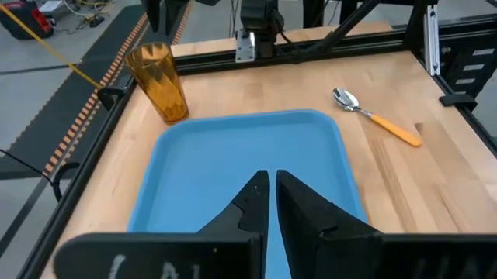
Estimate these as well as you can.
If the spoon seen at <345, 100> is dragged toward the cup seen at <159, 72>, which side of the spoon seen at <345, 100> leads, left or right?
left

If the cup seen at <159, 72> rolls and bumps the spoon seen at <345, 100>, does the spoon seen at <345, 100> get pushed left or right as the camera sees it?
right

